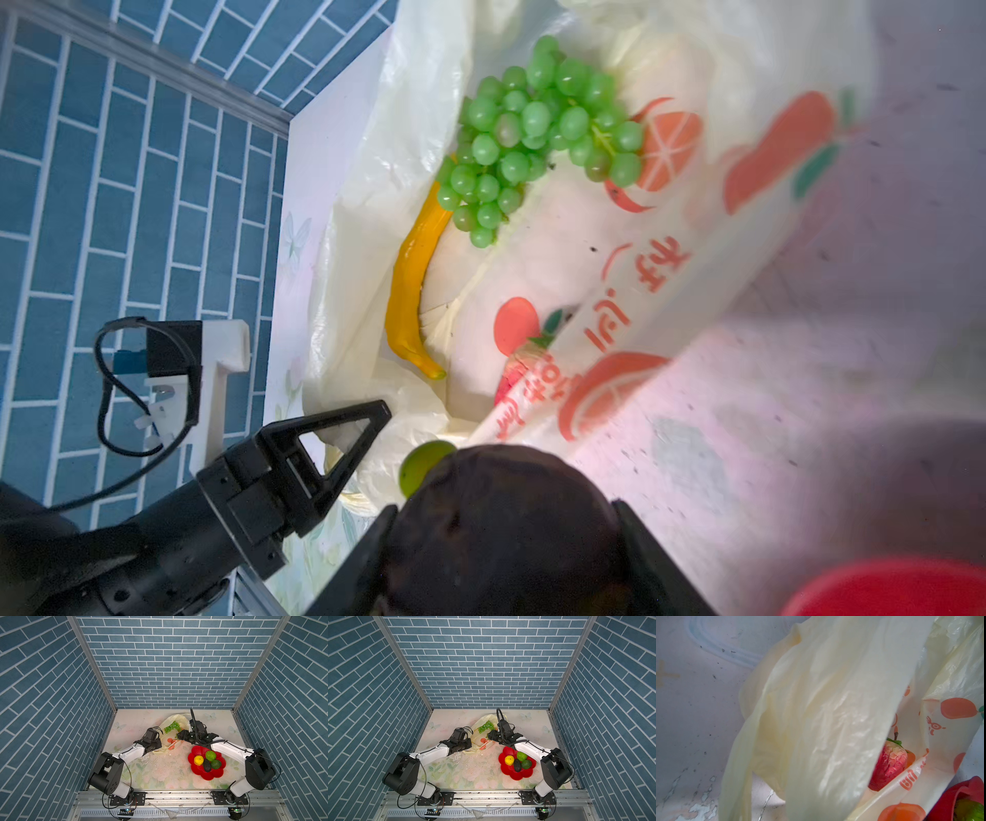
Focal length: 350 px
<question>Tell me the distance from the viewpoint to the surface at x=733, y=573. Answer in m.</question>
<answer>The surface at x=733, y=573 is at a depth of 0.171 metres.</answer>
<question>From this vantage point, how far off is the surface at x=722, y=590, in m?</question>
<answer>The depth of the surface at x=722, y=590 is 0.173 metres.</answer>
<question>From the yellow banana at pixel x=410, y=282, how far is the surface at x=169, y=52, in m?</question>
<answer>In the real scene, the yellow banana at pixel x=410, y=282 and the surface at x=169, y=52 are separated by 0.556 metres, point to point.</answer>
<question>How far does the camera sit from the surface at x=169, y=52, in m?</question>
<answer>Looking through the camera, the surface at x=169, y=52 is about 0.508 metres away.</answer>
<question>How far does the yellow banana at pixel x=410, y=282 lie from the point of view of this shot, in m?</question>
<answer>The estimated depth of the yellow banana at pixel x=410, y=282 from the camera is 0.319 metres.</answer>
<question>For this image, determine the depth of the surface at x=225, y=505. Answer in m.</question>
<answer>The surface at x=225, y=505 appears at a camera distance of 0.181 metres.</answer>
<question>Report the depth value at the surface at x=813, y=473. Answer in m.</question>
<answer>The estimated depth of the surface at x=813, y=473 from the camera is 0.156 metres.</answer>
